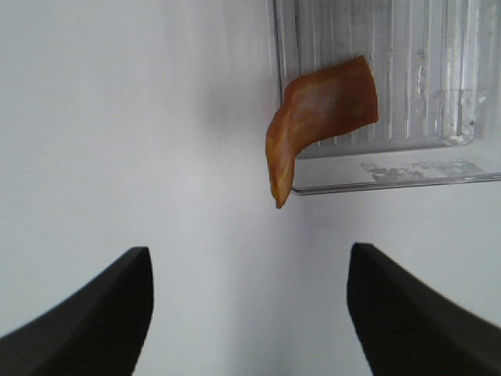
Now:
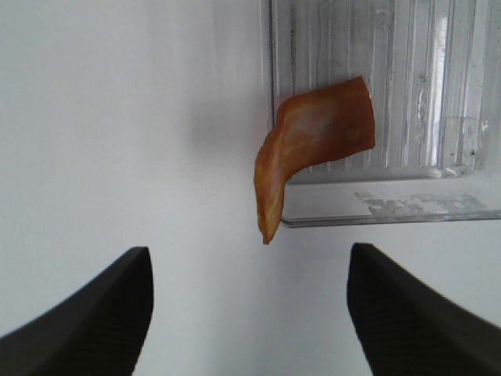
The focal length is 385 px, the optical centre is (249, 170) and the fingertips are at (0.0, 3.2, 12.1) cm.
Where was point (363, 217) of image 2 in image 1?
[367, 184]
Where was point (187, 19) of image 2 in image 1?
[199, 9]
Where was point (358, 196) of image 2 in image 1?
[364, 166]
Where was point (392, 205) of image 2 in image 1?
[395, 173]
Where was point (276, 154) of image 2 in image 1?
[284, 129]
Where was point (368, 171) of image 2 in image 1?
[372, 144]
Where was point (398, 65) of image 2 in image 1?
[397, 43]
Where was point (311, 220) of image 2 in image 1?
[319, 188]
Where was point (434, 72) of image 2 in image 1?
[431, 48]
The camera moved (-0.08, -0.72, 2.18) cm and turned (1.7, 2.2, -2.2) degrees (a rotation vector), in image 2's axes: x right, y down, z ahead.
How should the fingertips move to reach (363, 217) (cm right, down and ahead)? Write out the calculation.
Match in image 1: (367, 184)
Lens distortion: small
With the camera's turn undone = (367, 184) rotated by (-1.7, -2.2, 2.2) degrees = (350, 199)
Parallax in y = 199 - 217 = -18 px
Pixels from centre = 199 - 170 = 29 px
Depth = (focal length × move down - pixels from centre × move ahead) / parallax = (385 × (-0.72) - 29 × 2.18) / (-18) = (-277.2 - 63.22) / (-18) = -340.42 / (-18) = 18.9 cm
Right of the camera = (x - centre x) × depth / focal length = (363 - 249) × 18.9 / 385 = 5.6 cm
Down from the camera = (y - centre y) × depth / focal length = (217 - 170) × 18.9 / 385 = 2.3 cm
Offset = (right, down, depth) - fingertips = (5.6, 2.3, 18.9) - (0.0, 3.2, 12.1) = (5.6, -0.9, 6.8) cm
Between the fingers? no
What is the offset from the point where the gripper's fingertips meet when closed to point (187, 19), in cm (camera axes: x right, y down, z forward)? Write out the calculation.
Match in image 1: (199, 9)
Lens distortion: small
With the camera's turn undone = (199, 9) rotated by (-1.7, -2.2, 2.2) degrees = (191, 19)
Parallax in x = 191 - 187 = 4 px, too small to triangulate
Depth ≈ 21.5 cm
Right of the camera = (x - centre x) × depth / focal length = (187 - 249) × 21.5 / 385 = -3.5 cm
Down from the camera = (y - centre y) × depth / focal length = (19 - 170) × 21.5 / 385 = -8.4 cm
Offset = (right, down, depth) - fingertips = (-3.5, -8.4, 21.5) - (0.0, 3.2, 12.1) = (-3.5, -11.6, 9.4) cm
Between the fingers? no
